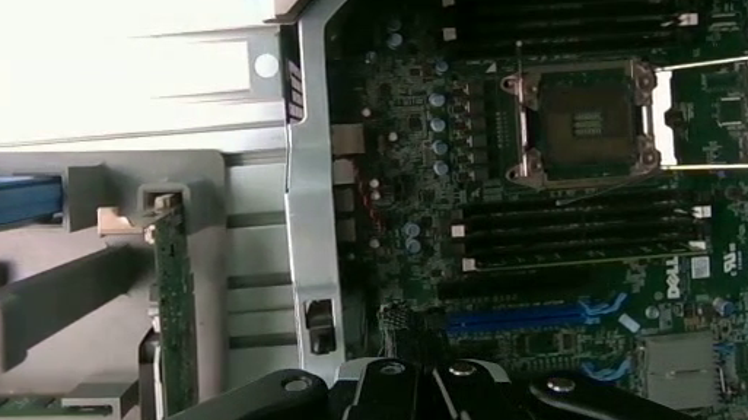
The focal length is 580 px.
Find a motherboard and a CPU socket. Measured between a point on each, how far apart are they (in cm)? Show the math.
Motherboard: pixel (573, 161), depth ≈ 35.2 cm
CPU socket: pixel (582, 113), depth ≈ 35.1 cm
Gap in the image plane ≈ 3.0 cm
Depth gap = 35.2 − 35.1 = 0.1 cm
Straight-line distance = √(gap in the image plane² + depth gap²) = √(3.0² + 0.1²) = 3.0 cm
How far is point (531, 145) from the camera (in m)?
0.350
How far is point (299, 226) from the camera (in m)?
0.203
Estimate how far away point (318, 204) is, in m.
0.202
